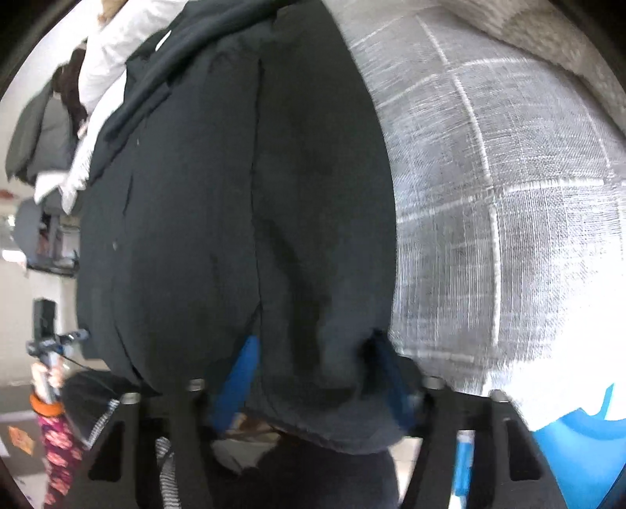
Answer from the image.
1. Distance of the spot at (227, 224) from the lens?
0.124 meters
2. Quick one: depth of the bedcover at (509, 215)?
0.073 meters
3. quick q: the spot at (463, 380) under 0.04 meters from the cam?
no
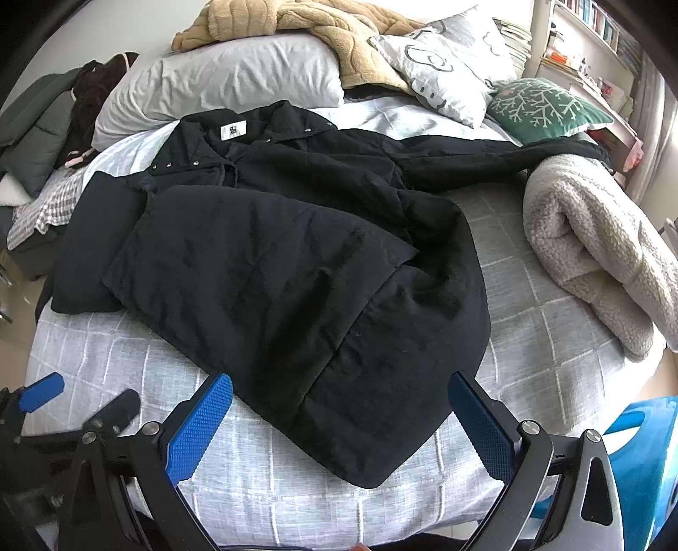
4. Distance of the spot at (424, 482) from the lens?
0.175 meters
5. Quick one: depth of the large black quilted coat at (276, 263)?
0.214 meters
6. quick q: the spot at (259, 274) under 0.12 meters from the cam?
no
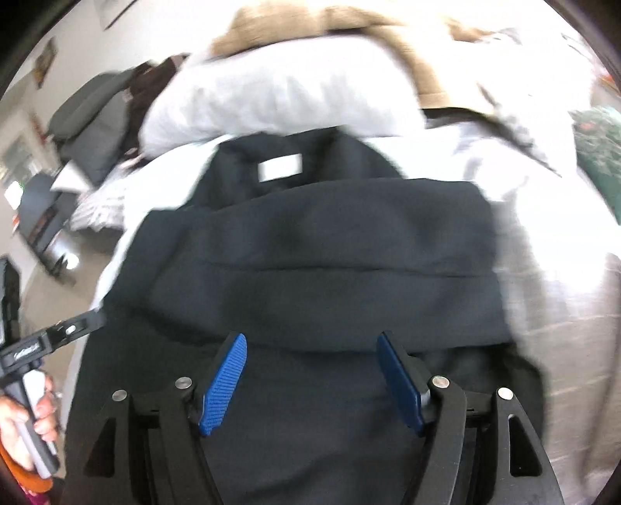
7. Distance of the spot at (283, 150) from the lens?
0.350 meters
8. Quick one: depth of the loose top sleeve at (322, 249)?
0.207 meters
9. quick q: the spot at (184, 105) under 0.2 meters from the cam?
no
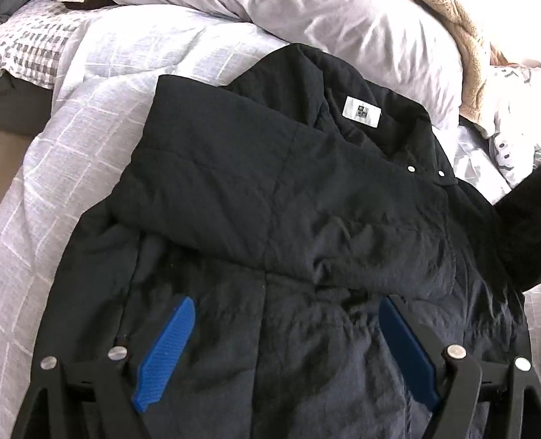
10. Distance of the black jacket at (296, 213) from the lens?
0.228 meters
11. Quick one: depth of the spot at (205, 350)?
0.169 meters
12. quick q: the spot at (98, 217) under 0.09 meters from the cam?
no
